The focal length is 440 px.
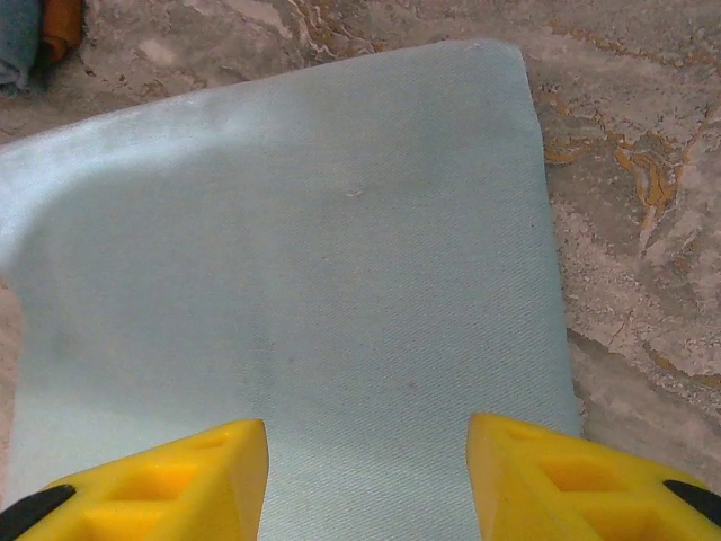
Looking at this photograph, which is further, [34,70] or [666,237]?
[34,70]

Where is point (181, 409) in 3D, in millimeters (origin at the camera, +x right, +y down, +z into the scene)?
(-99, 76, 241)

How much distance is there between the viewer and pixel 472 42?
7.95 inches

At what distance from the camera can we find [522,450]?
0.074 m

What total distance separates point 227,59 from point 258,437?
0.801ft

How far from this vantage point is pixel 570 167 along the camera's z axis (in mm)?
192

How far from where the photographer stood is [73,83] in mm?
315

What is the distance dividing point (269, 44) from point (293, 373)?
185 mm

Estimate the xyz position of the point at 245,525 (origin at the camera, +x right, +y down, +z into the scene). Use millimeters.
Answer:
(-21, 46, 79)

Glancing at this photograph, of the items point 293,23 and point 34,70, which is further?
point 34,70

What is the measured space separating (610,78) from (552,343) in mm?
116

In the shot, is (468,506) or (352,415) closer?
(468,506)

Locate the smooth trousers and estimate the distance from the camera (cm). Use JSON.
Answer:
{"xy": [304, 259], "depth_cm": 22.1}

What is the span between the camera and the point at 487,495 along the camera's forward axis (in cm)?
8.3

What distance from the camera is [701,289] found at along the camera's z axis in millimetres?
174

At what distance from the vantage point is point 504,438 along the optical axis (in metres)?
0.078

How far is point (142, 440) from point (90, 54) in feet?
0.868

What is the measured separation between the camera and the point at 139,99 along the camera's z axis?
0.950 ft
